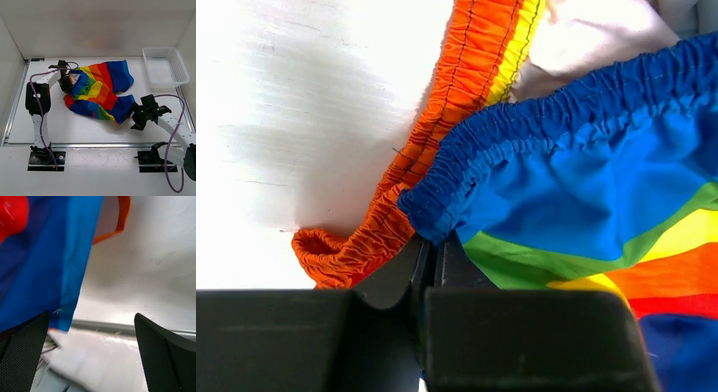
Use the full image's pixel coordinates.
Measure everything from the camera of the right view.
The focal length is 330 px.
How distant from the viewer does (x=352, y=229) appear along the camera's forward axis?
166 millimetres

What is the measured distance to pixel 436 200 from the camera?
12.5 centimetres

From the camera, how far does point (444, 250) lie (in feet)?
0.364

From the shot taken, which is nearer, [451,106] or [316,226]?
[451,106]

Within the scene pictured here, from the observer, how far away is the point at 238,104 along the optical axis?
0.369 feet

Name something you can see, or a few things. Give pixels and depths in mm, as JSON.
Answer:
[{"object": "shorts", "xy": [590, 178], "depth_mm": 139}]

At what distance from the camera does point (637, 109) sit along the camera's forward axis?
121 millimetres

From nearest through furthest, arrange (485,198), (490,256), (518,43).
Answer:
(518,43) → (485,198) → (490,256)

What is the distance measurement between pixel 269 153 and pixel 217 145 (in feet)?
0.057

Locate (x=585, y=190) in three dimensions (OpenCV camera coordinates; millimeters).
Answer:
(55, -3, 144)

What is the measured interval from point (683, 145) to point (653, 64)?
4.1 centimetres

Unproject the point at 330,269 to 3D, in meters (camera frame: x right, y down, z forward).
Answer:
(-0.058, 0.034, 0.150)

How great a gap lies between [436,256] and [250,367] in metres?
0.080

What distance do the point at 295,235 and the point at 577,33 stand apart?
0.147 meters

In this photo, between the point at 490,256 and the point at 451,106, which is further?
the point at 490,256

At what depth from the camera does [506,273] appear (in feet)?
0.573

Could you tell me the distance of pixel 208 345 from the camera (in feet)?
0.101

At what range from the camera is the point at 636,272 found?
0.229 metres
